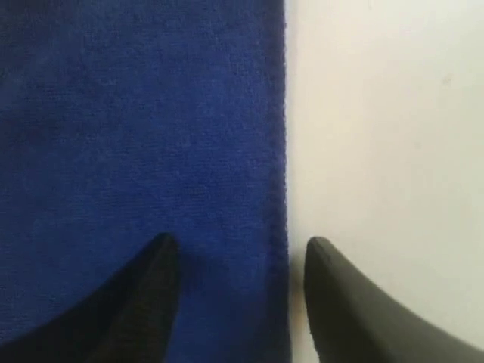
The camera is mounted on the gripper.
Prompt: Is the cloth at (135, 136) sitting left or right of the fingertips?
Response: The answer is left.

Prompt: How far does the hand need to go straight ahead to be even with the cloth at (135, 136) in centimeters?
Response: 1.8cm ahead.

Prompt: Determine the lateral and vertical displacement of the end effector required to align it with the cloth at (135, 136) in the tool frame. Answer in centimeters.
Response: It's 3.4cm left and 3.8cm up in the gripper's frame.

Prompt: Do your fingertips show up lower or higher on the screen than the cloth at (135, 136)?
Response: In the photo, the fingertips appear lower than the cloth at (135, 136).

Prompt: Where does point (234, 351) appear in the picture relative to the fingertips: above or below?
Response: In the picture, point (234, 351) is below the fingertips.

